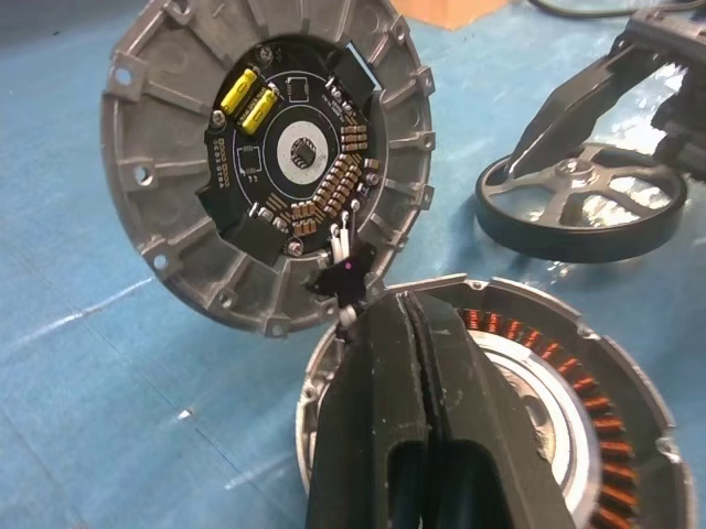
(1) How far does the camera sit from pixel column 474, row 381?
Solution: In camera coordinates, pixel column 474, row 381 has a depth of 6.7 cm.
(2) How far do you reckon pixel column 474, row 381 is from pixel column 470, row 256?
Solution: Pixel column 470, row 256 lies at a distance from pixel column 474, row 381 of about 13.4 cm.
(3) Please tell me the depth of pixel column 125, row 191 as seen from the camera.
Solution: The estimated depth of pixel column 125, row 191 from the camera is 8.1 cm.
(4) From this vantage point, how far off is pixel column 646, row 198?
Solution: The distance from the camera to pixel column 646, row 198 is 16.9 cm.
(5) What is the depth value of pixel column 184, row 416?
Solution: Seen from the camera, pixel column 184, row 416 lies at a depth of 13.6 cm.
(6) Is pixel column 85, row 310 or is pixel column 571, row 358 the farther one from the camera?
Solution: Of the pair pixel column 85, row 310 and pixel column 571, row 358, the one farther out is pixel column 85, row 310.
